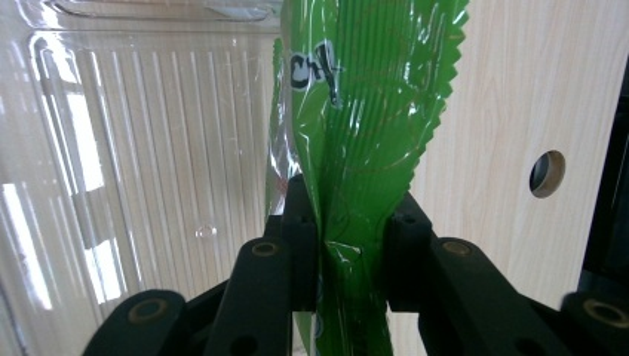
camera to point [439, 43] distance pls -> 6.2 cm
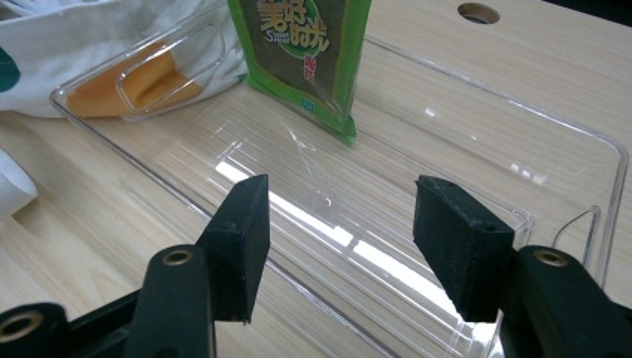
camera to point [433, 100] distance pls -> 29.2 cm
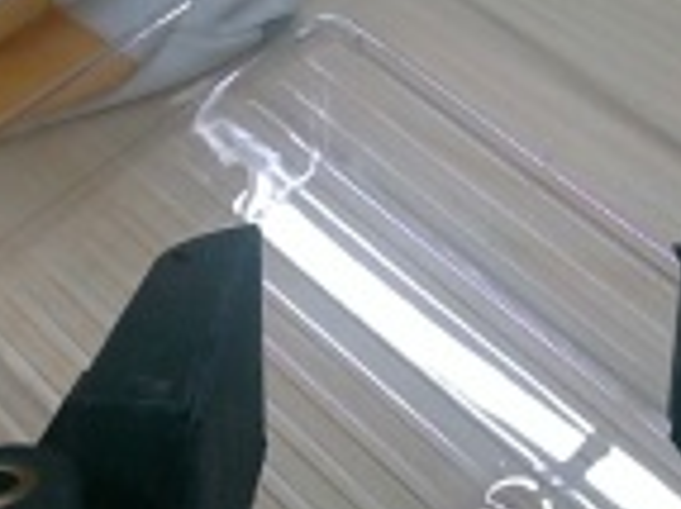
camera to point [611, 11] distance pls -> 28.5 cm
